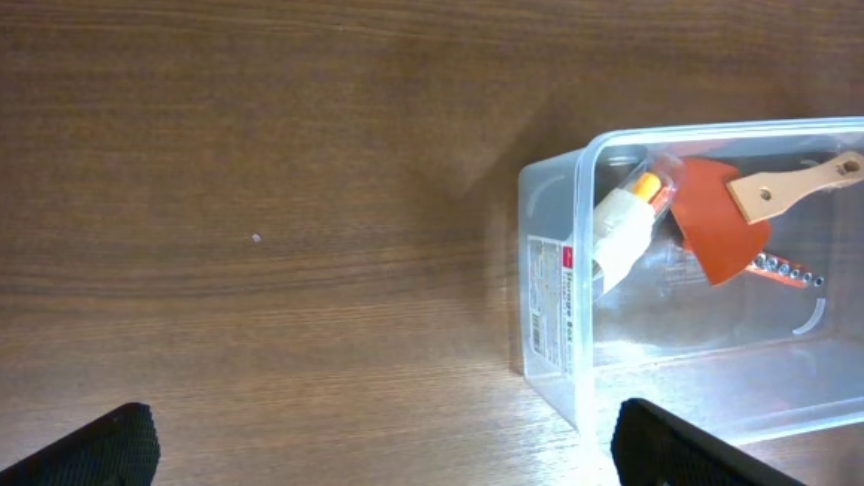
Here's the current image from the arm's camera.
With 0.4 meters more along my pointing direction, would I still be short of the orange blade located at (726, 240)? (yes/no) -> no
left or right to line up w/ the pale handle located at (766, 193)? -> right
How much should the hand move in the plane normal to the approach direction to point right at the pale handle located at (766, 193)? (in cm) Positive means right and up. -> [+28.2, -4.3]
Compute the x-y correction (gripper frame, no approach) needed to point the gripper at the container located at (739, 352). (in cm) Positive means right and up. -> [+29.4, -17.7]
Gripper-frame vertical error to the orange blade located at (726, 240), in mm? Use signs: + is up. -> -69
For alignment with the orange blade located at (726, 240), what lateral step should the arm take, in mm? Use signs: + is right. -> +242
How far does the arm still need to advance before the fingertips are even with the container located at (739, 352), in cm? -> 25.5
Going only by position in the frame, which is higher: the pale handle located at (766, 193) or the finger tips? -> the pale handle located at (766, 193)
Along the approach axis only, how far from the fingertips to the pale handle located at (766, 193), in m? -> 0.273
